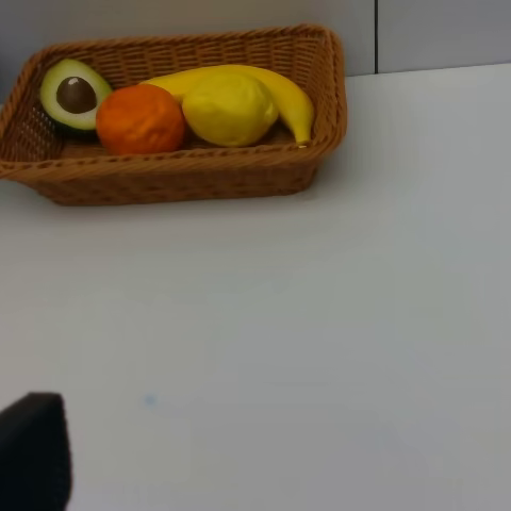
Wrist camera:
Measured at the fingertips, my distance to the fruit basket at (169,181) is 16.9 in.
